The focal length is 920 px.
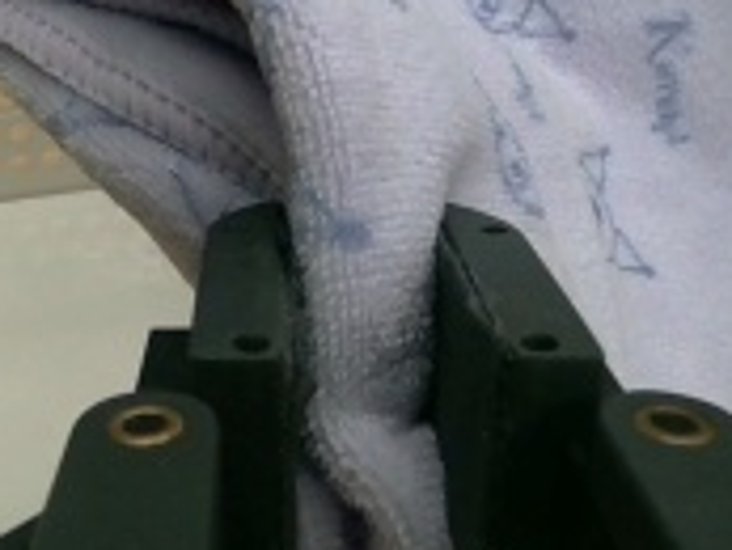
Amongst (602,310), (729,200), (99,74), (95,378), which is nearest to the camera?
(99,74)

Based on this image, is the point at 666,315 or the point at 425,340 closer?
the point at 425,340

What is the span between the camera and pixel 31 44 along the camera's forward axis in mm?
111

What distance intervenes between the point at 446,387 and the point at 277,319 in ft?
0.070

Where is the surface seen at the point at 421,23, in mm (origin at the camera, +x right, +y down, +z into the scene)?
(6, -31, 111)

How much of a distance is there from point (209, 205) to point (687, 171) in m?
0.110

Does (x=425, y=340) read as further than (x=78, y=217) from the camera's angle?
No

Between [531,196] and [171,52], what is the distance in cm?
6.9

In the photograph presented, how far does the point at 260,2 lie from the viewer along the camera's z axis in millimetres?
94

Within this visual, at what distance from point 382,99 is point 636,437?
0.142 feet

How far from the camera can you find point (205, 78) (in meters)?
0.116

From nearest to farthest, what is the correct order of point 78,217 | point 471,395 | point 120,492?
point 120,492, point 471,395, point 78,217

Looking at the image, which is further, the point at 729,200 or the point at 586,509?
the point at 729,200

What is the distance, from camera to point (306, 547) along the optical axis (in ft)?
0.307

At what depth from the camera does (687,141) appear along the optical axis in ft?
0.627

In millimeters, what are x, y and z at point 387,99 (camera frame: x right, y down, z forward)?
(2, -19, 98)

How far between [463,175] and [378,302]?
0.030m

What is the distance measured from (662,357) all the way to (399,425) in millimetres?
93

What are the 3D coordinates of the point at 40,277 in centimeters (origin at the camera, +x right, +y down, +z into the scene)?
(-13.7, 0.1, 37.4)

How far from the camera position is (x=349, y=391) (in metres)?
0.095

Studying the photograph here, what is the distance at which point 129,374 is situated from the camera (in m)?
0.353

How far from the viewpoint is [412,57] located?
0.345 ft

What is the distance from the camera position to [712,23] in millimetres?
190
